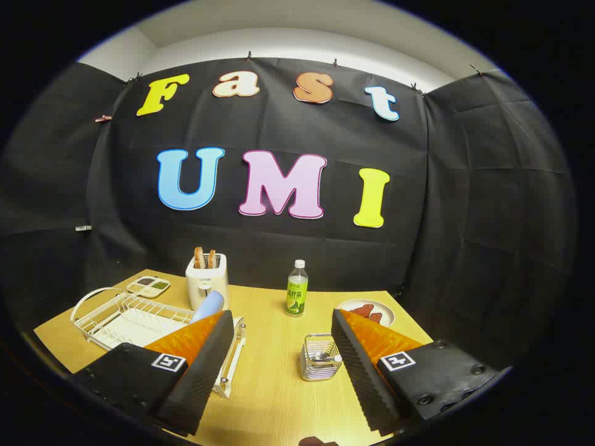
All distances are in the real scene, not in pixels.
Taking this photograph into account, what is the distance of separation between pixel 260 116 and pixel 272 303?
2.730 ft

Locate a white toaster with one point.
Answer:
(205, 280)

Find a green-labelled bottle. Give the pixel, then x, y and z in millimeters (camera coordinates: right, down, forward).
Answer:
(297,296), at (1, 244, 555)

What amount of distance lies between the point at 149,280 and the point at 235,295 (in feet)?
1.145

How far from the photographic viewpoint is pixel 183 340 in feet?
0.275

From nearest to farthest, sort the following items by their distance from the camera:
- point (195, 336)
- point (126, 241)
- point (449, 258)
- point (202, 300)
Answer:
point (195, 336) < point (202, 300) < point (126, 241) < point (449, 258)

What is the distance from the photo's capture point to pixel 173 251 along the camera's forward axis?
0.740 meters

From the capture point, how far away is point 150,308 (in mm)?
444

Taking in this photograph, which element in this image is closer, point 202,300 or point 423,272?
point 202,300

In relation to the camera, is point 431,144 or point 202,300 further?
point 431,144

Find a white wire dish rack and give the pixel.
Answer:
(129, 323)

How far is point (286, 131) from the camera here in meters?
0.751

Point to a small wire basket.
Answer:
(318, 357)

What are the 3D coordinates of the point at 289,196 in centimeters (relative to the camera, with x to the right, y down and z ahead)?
(-3.0, -11.9, 79.1)

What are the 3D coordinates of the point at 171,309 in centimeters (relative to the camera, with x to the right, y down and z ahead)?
(-31.2, 24.6, 39.3)

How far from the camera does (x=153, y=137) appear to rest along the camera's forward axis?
64.7 cm

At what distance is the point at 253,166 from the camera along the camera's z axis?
74.8cm

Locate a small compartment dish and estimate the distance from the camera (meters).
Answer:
[148, 286], 0.550 meters

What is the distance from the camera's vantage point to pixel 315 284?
0.860 m

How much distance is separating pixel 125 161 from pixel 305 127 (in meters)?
0.832

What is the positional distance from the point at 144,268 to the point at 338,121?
3.834 feet

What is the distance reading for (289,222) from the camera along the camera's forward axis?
80.3cm

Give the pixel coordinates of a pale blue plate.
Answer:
(211,305)
